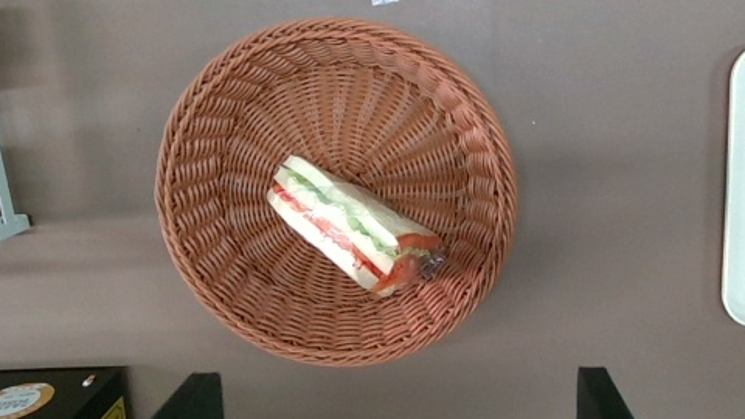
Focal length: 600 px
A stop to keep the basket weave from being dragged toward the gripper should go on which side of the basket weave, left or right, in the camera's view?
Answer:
right
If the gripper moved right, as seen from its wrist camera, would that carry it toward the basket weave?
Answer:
no
